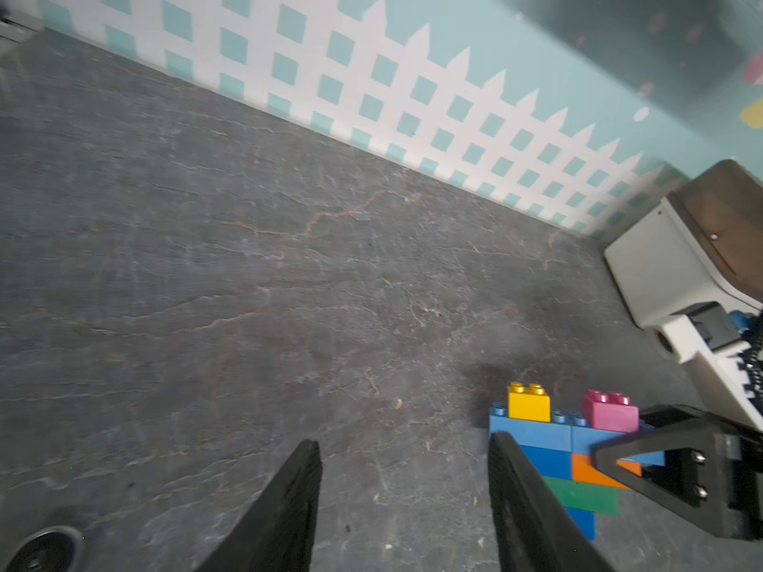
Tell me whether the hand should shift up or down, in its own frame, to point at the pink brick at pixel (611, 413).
down
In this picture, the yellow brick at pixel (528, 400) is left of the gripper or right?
right
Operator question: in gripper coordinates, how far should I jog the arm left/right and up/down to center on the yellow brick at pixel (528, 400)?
right by 10.5 cm, down by 11.4 cm
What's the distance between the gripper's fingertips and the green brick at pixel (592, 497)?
24.0 cm
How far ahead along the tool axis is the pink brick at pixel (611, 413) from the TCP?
11.6 cm
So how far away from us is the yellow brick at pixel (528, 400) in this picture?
26.2 cm
